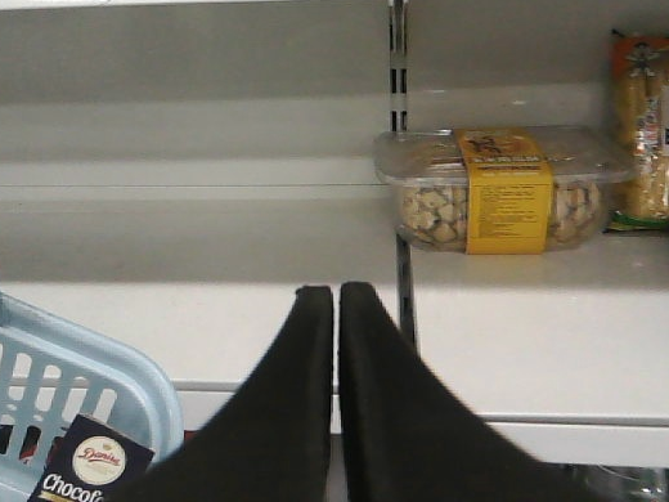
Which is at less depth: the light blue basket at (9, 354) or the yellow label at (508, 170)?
The light blue basket
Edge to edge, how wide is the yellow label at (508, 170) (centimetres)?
7.3 cm
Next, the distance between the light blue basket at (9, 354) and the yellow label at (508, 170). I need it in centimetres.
42.4 cm
